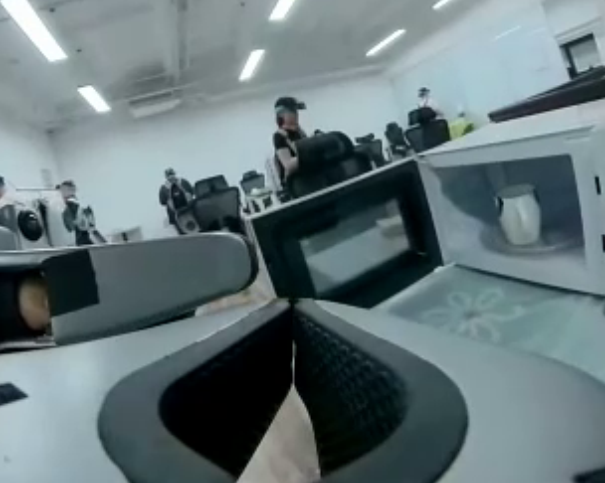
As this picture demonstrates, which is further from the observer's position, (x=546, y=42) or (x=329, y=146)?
(x=546, y=42)

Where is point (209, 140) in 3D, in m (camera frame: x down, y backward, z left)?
(-1.732, -4.972, 1.662)

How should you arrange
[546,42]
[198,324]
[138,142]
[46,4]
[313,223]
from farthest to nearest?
[138,142]
[546,42]
[46,4]
[313,223]
[198,324]

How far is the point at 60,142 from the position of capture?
177.47 inches

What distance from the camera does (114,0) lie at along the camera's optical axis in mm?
2236

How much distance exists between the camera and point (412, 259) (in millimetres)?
601

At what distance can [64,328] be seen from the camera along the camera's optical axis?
0.274 ft

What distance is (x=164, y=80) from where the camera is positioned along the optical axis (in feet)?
14.607

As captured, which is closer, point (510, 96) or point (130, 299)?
point (130, 299)

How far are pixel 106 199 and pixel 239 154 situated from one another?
2575 millimetres

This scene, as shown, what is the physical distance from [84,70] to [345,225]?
193.19 inches

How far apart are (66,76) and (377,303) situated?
5.106 meters

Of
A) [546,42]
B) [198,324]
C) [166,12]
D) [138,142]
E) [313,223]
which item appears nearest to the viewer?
[198,324]

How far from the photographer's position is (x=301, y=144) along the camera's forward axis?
143.0 cm

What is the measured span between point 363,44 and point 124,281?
5.822 meters

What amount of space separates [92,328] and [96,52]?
473.0 centimetres

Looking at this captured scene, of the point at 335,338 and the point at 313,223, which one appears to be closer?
the point at 335,338

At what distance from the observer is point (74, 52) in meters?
2.848

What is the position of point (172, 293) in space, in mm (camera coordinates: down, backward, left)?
(19, -103, 45)

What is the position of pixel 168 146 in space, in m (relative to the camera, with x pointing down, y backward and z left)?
(-1.589, -4.877, 2.408)

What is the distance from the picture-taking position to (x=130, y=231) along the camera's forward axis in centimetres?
497.9

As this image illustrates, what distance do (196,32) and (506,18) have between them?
5100mm

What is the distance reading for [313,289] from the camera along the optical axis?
0.545 m
